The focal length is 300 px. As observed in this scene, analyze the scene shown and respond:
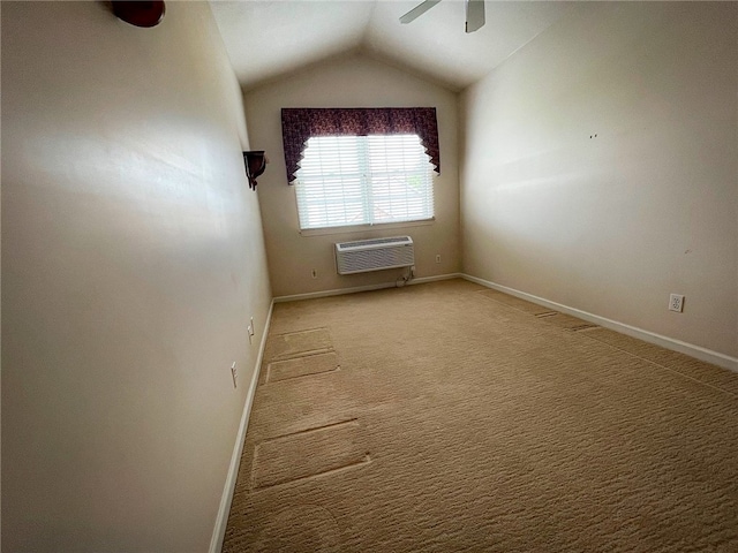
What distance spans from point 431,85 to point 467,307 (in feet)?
9.54

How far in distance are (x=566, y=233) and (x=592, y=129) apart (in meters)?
0.86

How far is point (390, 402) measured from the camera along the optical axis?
5.70 ft

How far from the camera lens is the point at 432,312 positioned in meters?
3.19

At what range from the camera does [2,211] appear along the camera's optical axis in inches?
16.1

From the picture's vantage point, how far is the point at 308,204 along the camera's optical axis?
387cm

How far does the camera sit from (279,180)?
147 inches

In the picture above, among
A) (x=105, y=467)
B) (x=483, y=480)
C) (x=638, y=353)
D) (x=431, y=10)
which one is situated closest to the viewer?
(x=105, y=467)

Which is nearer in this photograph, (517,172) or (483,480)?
(483,480)

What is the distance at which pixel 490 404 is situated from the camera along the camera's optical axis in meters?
1.66

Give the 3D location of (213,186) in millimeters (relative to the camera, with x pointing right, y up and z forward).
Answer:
(-832, 485, 1632)

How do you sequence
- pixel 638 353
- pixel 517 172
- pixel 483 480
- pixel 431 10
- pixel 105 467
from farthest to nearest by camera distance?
pixel 517 172 → pixel 431 10 → pixel 638 353 → pixel 483 480 → pixel 105 467

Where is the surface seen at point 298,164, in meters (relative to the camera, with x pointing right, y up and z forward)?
(-0.86, 1.36, 3.67)

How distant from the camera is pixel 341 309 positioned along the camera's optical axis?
3.53 m

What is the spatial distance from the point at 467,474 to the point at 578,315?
2.20 meters

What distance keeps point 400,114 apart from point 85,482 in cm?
423

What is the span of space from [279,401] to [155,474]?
3.74 feet

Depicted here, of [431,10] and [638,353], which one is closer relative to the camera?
[638,353]

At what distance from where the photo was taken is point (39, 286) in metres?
0.46

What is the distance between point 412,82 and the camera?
3889 mm

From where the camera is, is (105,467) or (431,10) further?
(431,10)

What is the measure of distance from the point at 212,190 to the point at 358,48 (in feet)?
9.92

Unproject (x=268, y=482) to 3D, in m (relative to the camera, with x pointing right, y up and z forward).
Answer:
(-0.42, -0.86, 1.27)
